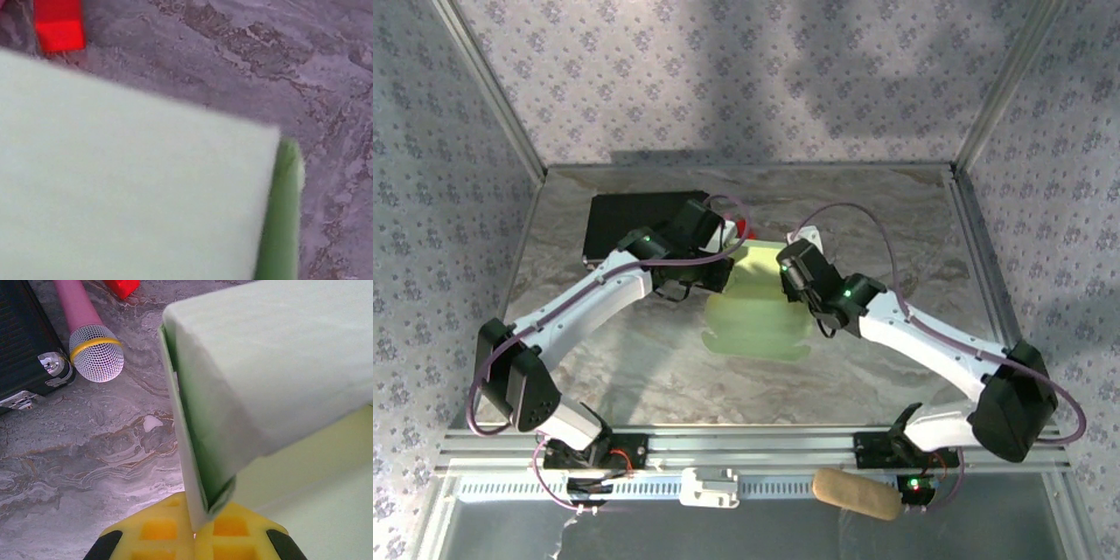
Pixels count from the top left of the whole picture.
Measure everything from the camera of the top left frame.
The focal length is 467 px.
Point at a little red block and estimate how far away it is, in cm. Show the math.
Pixel: (60, 1)
Edges: (34, 5), (80, 0)
Apparent size = √((80 − 34)² + (5 − 0)²) = 46 px
Real size ≈ 3.0 cm
Distance from the camera = focal length × real size / apparent size = 467 × 3.0 / 46 = 30.5 cm
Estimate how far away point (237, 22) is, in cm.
34.1
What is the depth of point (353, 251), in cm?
27.9
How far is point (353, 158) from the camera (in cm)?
30.3
